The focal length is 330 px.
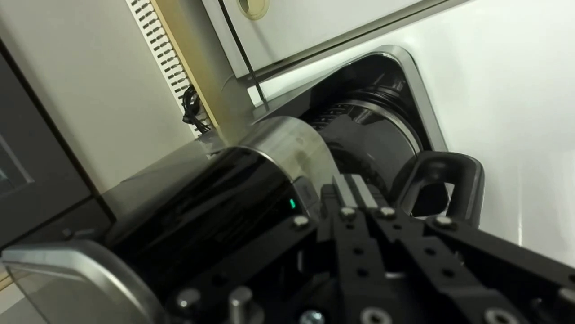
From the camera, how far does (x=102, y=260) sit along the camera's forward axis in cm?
11.1

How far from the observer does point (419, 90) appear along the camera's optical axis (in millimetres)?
369

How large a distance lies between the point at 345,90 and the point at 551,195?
0.262 meters

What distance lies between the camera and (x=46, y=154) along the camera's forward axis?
0.422m

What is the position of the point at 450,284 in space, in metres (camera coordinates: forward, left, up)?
(0.085, -0.042, -0.031)

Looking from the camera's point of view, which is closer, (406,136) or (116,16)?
(406,136)

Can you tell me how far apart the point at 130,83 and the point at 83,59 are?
0.071m

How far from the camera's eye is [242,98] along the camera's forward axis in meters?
0.699

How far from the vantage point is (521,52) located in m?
0.328

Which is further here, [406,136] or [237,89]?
[237,89]

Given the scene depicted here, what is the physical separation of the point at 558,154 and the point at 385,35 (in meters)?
0.226

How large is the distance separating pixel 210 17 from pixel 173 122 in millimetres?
244

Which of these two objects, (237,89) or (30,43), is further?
(237,89)

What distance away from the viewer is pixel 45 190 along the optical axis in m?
0.416

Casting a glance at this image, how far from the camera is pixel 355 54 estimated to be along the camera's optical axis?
1.351 ft

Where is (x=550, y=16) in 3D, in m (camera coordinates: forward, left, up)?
(0.304, -0.241, 0.135)

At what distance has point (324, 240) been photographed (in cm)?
12.2
